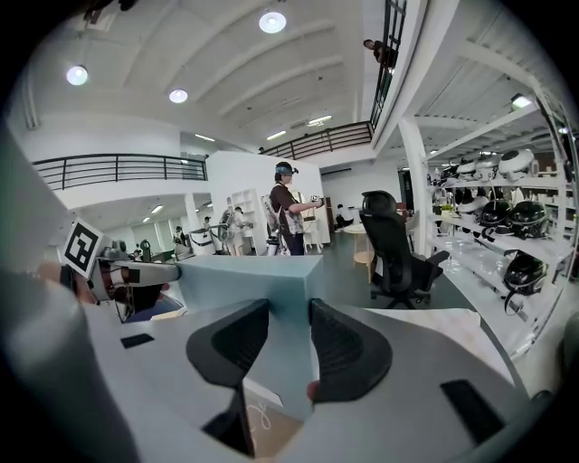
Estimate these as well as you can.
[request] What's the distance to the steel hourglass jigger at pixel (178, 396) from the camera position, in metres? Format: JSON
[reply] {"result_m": null}
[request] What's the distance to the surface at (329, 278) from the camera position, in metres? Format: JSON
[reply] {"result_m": 1.97}
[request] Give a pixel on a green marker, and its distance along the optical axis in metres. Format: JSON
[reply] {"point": null, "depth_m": null}
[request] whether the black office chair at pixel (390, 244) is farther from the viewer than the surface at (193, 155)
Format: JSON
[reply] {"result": false}
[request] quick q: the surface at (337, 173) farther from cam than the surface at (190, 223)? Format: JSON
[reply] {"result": true}
